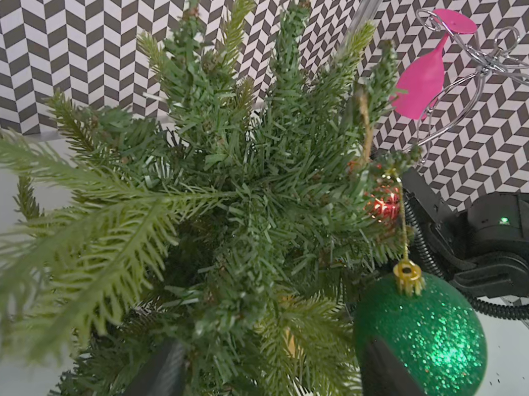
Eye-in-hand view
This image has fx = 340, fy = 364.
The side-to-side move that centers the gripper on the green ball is 0.07 meters to the right.
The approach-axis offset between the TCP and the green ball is 0.03 meters.
